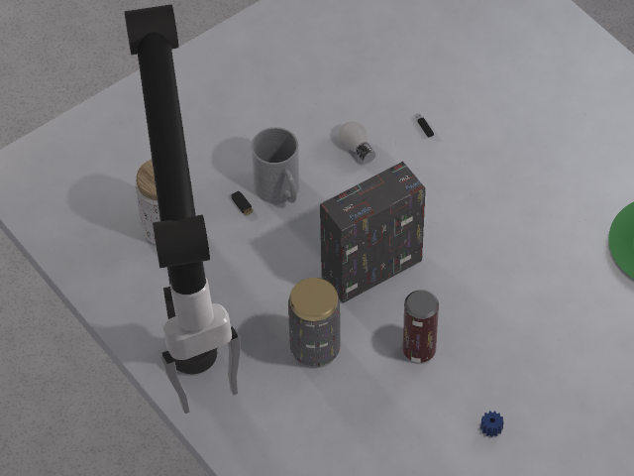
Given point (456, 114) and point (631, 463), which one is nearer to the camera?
point (631, 463)

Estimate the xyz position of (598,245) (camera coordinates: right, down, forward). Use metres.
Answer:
(0.464, 0.012, 3.293)

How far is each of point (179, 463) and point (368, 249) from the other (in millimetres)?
1060

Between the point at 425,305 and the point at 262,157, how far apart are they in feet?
1.496

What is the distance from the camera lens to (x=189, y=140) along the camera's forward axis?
3.436 meters

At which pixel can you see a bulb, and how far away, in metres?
(356, 140), 3.379 metres

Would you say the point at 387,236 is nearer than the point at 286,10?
Yes

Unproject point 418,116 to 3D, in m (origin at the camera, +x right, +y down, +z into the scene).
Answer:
(0.175, -0.209, 3.448)

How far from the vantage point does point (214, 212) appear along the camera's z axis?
3.344 metres

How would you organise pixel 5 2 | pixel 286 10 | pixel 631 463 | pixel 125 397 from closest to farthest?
pixel 631 463 → pixel 286 10 → pixel 125 397 → pixel 5 2

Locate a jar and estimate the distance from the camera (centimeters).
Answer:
[314, 321], 306.1 centimeters

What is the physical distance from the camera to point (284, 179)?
3306mm

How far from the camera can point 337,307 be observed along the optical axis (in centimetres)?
307.6

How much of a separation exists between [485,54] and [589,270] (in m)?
0.489

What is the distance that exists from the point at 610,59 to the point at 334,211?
0.710 metres

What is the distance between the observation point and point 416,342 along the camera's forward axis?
3115 millimetres

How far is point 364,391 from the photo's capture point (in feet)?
10.289

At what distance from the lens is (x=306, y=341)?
122.12 inches

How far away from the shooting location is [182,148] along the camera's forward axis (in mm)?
2556
